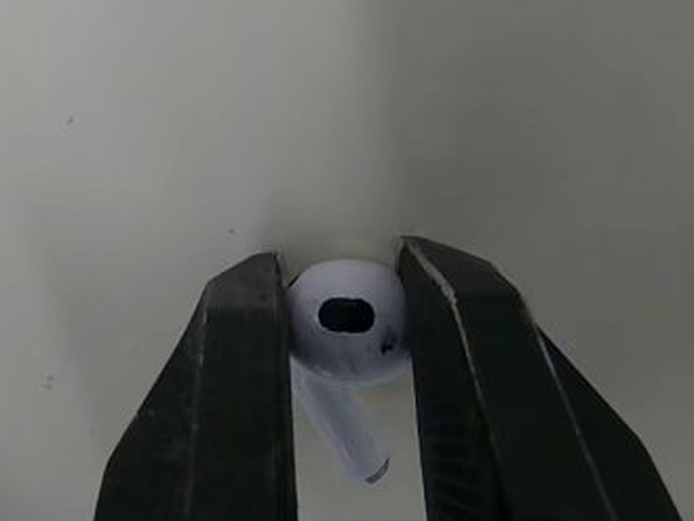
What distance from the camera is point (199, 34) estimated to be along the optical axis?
0.088m

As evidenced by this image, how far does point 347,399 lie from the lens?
0.104 meters

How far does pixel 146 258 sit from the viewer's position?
101mm

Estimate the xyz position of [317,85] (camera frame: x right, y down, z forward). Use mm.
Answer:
(-3, -20, 92)

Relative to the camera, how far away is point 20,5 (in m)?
0.086

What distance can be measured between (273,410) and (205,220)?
0.119ft

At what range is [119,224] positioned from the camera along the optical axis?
9.9 cm

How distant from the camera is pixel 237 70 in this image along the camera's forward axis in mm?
91

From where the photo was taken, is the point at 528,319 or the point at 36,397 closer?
the point at 528,319

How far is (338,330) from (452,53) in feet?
0.109

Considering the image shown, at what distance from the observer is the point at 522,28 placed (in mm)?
91

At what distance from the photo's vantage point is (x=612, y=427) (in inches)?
2.79

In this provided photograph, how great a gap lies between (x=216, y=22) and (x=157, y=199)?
2.3 centimetres

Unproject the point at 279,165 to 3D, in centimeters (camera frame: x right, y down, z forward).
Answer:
(-0.8, -1.1, 9.7)

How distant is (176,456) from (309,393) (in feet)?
0.117

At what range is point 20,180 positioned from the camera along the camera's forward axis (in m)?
0.096

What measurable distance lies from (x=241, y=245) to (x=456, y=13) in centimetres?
3.7

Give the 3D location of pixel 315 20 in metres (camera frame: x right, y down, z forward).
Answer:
(-0.003, -0.026, 0.088)
